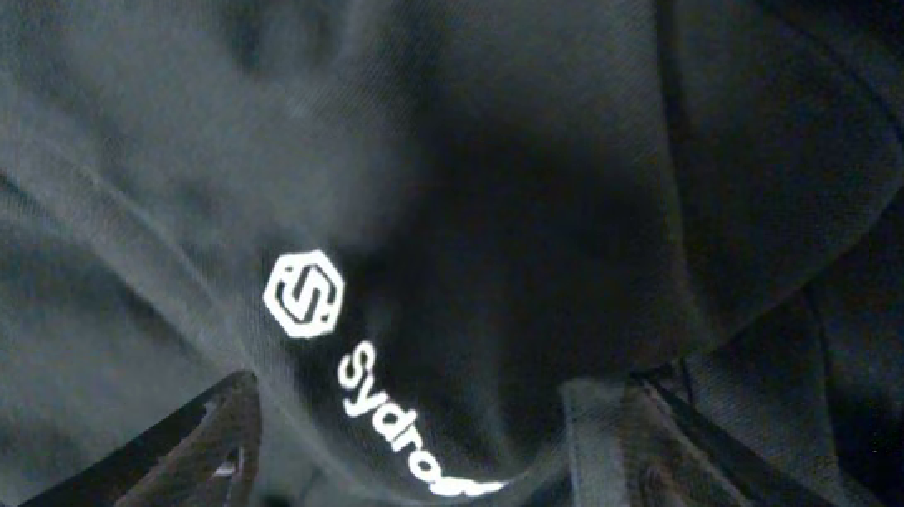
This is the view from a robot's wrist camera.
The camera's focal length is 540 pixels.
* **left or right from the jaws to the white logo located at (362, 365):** left
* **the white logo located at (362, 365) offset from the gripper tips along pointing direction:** 2.9 cm
